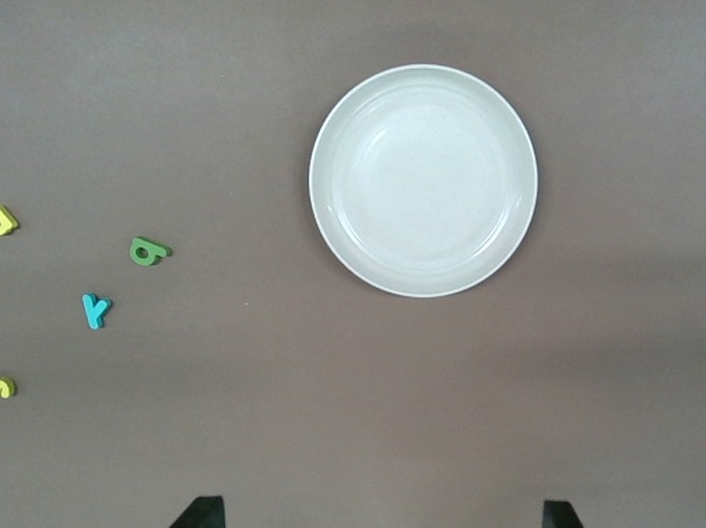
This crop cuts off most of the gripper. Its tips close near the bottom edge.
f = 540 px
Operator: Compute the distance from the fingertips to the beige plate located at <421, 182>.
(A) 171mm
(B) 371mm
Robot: B
